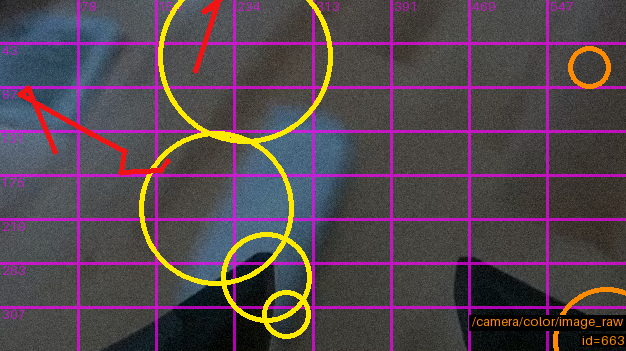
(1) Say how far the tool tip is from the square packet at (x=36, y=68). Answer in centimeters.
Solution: approximately 16.9 centimetres
